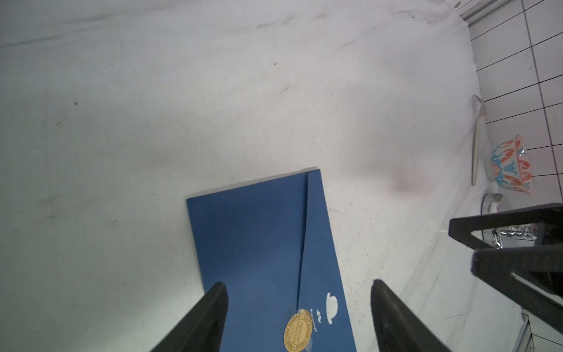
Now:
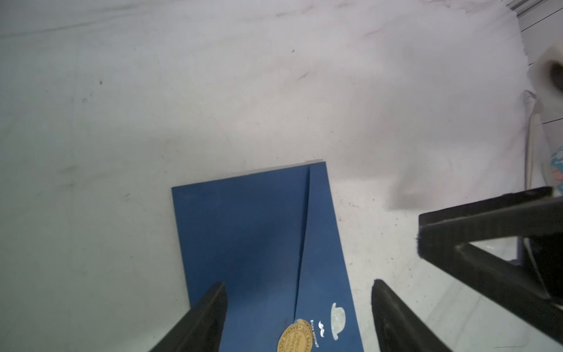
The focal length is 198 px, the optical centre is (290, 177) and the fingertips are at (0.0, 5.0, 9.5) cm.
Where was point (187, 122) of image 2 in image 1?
[173, 141]
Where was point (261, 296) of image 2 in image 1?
[267, 293]
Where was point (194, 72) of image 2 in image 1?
[177, 89]
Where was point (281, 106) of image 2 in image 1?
[266, 119]
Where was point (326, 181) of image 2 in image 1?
[321, 188]
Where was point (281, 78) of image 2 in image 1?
[264, 92]
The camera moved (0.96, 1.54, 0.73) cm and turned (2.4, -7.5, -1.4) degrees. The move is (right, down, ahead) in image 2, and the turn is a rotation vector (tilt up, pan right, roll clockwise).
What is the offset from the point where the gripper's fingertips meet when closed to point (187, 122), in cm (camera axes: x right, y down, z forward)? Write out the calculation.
Match in image 1: (173, 141)
Lens distortion: small
Corrected for the turn = (173, 141) rotated by (-2.4, 7.5, 1.4) degrees = (207, 149)
Parallax in y = 149 − 122 = 27 px
Pixels from centre = 149 − 177 = -28 px
Depth = (focal length × move down − pixels from centre × move ahead) / parallax = (198 × 1.54 − (-28) × 0.73) / 27 = (304.92 − (-20.44)) / 27 = 325.36 / 27 = 12.1 cm
Right of the camera ≈ -6.4 cm
Down from the camera ≈ -3.1 cm
From the fingertips = (right, down, depth) − fingertips = (-6.4, -3.1, 12.1) − (0.0, 5.0, 9.5) = (-6.4, -8.1, 2.6) cm
Between the fingers? no
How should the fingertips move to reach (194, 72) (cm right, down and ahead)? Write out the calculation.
Match in image 1: (177, 89)
Lens distortion: small, but non-square pixels can throw off triangulation
Estimated depth ≈ 13.2 cm
Right of the camera ≈ -6.4 cm
Down from the camera ≈ -6.5 cm
From the fingertips = (right, down, depth) − fingertips = (-6.4, -6.5, 13.2) − (0.0, 5.0, 9.5) = (-6.4, -11.5, 3.7) cm
Between the fingers? no
